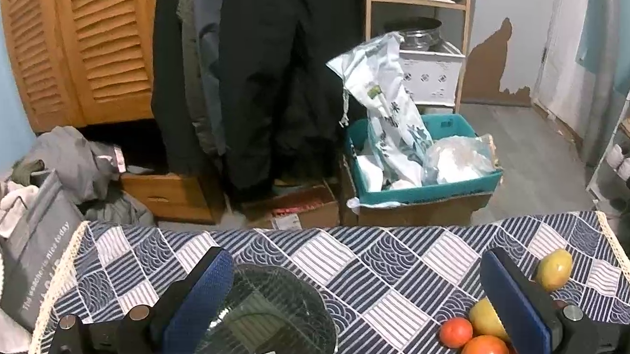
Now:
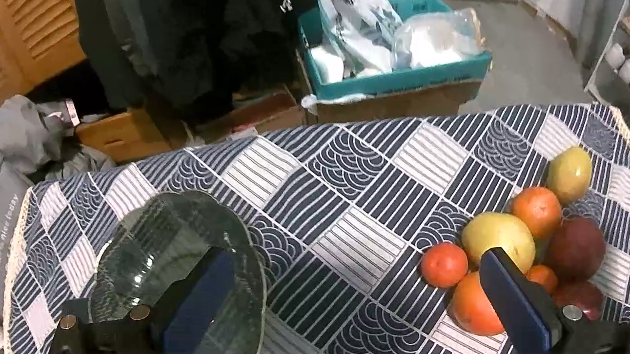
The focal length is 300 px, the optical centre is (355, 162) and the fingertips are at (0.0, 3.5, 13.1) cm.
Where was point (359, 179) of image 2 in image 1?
[397, 270]
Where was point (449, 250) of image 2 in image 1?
[461, 321]
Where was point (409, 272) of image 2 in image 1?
[430, 337]
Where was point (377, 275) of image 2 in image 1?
[408, 338]
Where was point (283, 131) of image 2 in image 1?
[341, 229]
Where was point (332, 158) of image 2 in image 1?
[378, 253]
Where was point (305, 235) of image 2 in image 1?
[358, 307]
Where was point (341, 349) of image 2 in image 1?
out of view
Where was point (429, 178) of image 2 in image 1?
[447, 272]
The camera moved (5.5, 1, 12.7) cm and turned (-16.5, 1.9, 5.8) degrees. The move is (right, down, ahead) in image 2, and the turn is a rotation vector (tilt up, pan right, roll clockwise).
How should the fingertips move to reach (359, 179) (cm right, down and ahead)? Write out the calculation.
Same point in image 1: (397, 270)
Lens distortion: too large to triangulate
Depth ≈ 34.4 cm
Right of the camera = (x − centre x) × depth / focal length = (359 − 355) × 34.4 / 300 = 0.5 cm
Down from the camera = (y − centre y) × depth / focal length = (179 − 162) × 34.4 / 300 = 1.9 cm
From the fingertips = (right, down, depth) − fingertips = (0.5, 1.9, 34.4) − (0.0, 3.5, 13.1) = (0.5, -1.6, 21.3) cm
Would closing now pinch that exact spot? no
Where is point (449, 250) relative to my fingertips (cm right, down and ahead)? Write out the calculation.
Same point in image 1: (461, 321)
Lens distortion: too large to triangulate
Depth ≈ 26.3 cm
Right of the camera ≈ 8.9 cm
Down from the camera ≈ 8.3 cm
From the fingertips = (right, down, depth) − fingertips = (8.9, 8.3, 26.3) − (0.0, 3.5, 13.1) = (8.9, 4.8, 13.2) cm
Would closing now pinch that exact spot? no
